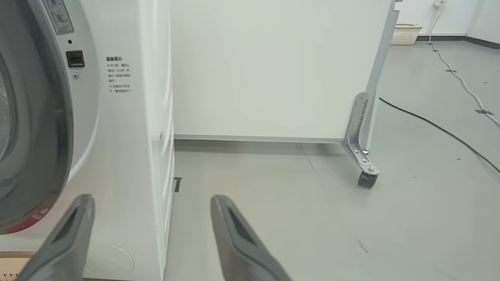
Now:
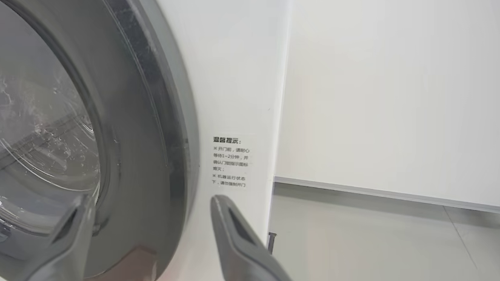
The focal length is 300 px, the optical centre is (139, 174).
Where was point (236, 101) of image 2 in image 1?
[116, 30]
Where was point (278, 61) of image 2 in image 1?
[135, 2]
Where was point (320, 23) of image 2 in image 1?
[195, 4]
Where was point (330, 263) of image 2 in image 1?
[222, 193]
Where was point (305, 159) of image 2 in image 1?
[199, 117]
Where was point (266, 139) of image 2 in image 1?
[137, 54]
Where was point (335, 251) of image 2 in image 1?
[226, 184]
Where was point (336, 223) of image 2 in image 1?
[227, 165]
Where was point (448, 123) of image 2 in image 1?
[292, 78]
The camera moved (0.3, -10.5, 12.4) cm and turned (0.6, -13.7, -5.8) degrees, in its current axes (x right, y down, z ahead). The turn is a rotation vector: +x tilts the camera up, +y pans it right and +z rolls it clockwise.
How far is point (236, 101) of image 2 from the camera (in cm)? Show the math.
In image 1: (116, 30)
Lens distortion: small
Without the rotation = (116, 30) rotated by (-0.6, 13.7, 5.8) degrees = (203, 34)
Disparity in y = 34 - 101 = -67 px
Pixels from centre = 34 - 174 = -140 px
Depth = (focal length * move down - pixels from centre * move ahead) / disparity = (300 * (-10.5) - (-140) * 12.4) / (-67) = (-3150 - (-1736)) / (-67) = -1414 / (-67) = 21.1 cm
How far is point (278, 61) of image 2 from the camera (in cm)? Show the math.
In image 1: (135, 2)
Lens distortion: small
Without the rotation = (135, 2) rotated by (-0.6, 13.7, 5.8) degrees = (226, 5)
Disparity in y = 5 - 61 = -56 px
Pixels from centre = 5 - 174 = -169 px
Depth = (focal length * move down - pixels from centre * move ahead) / disparity = (300 * (-10.5) - (-169) * 12.4) / (-56) = (-3150 - (-2095.6)) / (-56) = -1054.4 / (-56) = 18.8 cm
